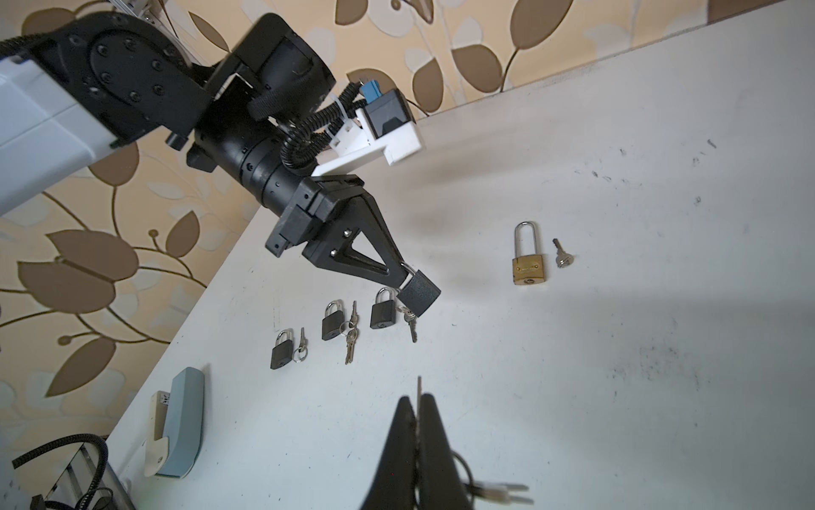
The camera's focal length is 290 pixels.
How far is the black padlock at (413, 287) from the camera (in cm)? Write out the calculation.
Physical size ≈ 3.1 cm
Endpoints: (400, 301), (425, 275)
Size in the image = √((425 - 400)² + (301 - 275)²) = 36 px
Depth = focal length × physical size / size in the image = 290 × 3.1 / 36 = 25.0 cm
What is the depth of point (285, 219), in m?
0.207
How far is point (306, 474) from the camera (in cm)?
30.2
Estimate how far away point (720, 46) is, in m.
0.336
